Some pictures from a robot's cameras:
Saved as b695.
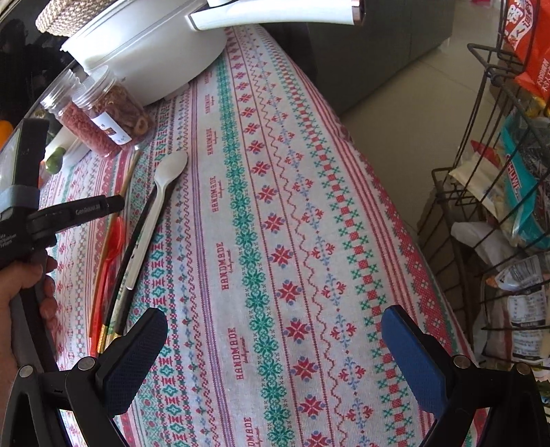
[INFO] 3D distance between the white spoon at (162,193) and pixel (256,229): 11.2 cm.
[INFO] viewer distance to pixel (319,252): 18.6 cm.
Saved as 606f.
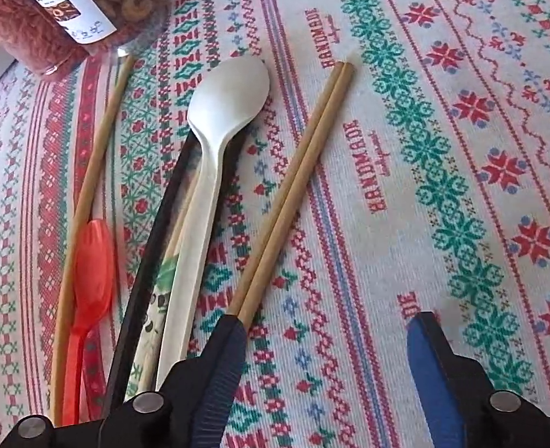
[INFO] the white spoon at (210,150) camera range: 16.3 cm.
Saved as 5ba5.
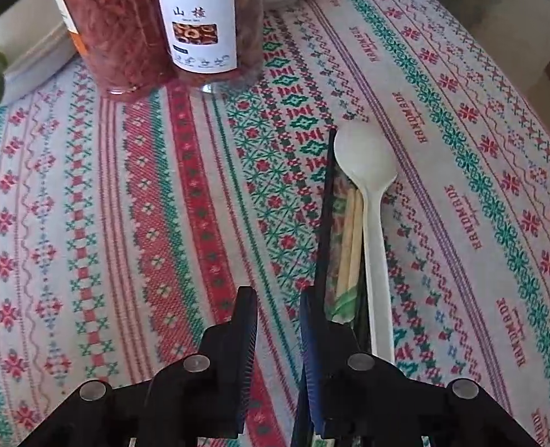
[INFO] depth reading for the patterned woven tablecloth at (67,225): 16.8 cm.
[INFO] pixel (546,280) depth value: 16.3 cm.
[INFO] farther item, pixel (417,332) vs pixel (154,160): Pixel (154,160).
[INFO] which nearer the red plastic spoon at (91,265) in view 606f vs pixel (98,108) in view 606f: The red plastic spoon at (91,265) in view 606f.
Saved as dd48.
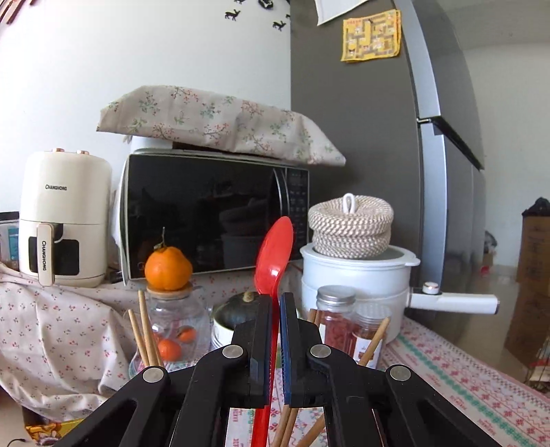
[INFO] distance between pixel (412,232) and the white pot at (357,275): 31.7 cm.
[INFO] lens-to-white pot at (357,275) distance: 39.9 cm.
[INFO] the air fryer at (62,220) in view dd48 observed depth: 37.6 cm.
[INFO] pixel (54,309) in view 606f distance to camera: 18.0 cm.
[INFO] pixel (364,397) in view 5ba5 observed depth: 7.1 cm.
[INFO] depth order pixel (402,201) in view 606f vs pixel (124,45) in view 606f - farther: Pixel (124,45) in view 606f.
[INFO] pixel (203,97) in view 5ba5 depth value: 20.4 cm.
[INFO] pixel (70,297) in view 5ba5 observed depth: 15.4 cm.
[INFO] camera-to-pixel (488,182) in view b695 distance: 19.8 cm.
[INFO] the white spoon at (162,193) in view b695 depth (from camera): 23.9 cm.
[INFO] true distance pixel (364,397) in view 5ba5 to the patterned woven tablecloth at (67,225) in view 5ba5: 17.3 cm.
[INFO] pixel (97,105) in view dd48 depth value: 60.3 cm.
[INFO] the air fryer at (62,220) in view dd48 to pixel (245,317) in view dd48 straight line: 41.4 cm.
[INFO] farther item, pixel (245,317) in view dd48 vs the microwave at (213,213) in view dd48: The microwave at (213,213) in view dd48.
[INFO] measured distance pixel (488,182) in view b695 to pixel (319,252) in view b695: 20.9 cm.
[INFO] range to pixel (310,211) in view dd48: 46.2 cm.
